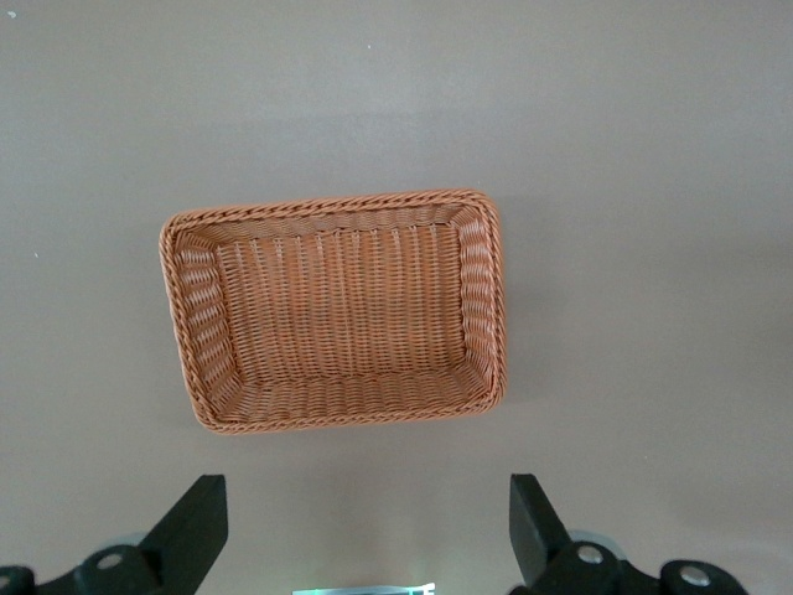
**Question:** Say whether the brown basket at pixel <336, 205> is less than 700 millimeters from the pincer tips. Return a boolean.
**Answer:** true

